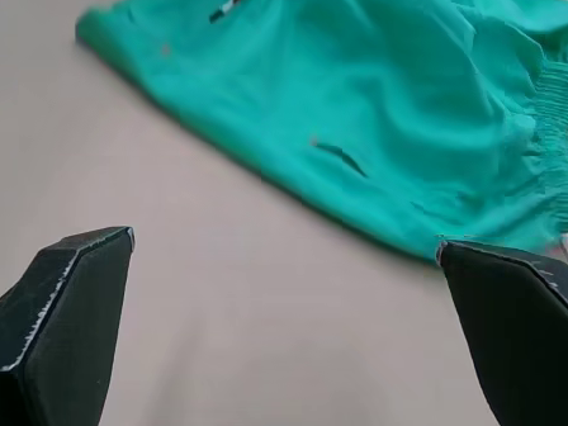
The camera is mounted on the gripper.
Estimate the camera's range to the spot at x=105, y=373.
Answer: 3.2 inches
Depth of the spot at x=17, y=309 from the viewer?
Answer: 2.4 inches
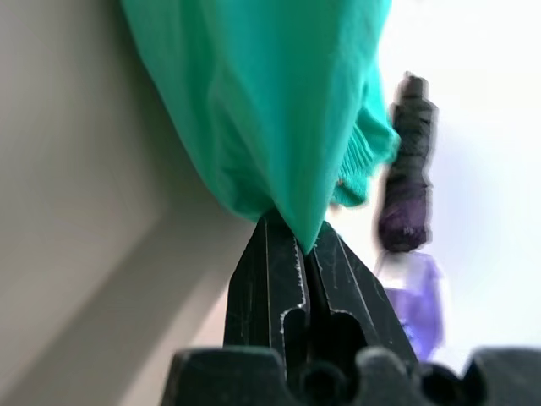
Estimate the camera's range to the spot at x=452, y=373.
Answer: 1.9 inches
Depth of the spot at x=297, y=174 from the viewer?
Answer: 2.7 inches
